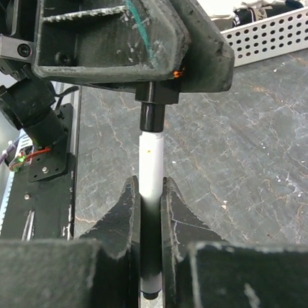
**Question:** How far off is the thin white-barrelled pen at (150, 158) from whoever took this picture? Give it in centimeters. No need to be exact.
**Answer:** Maybe 11 centimeters.

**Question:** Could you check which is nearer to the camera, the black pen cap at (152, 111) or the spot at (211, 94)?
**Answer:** The black pen cap at (152, 111) is the nearer one.

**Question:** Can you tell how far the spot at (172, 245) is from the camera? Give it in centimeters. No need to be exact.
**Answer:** Its depth is about 7 centimeters.

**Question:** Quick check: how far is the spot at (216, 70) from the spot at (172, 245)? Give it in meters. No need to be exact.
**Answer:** Just about 0.06 meters.

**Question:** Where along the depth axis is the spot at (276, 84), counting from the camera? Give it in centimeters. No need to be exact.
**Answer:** Depth: 52 centimeters.

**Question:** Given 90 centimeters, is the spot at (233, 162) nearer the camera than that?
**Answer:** yep

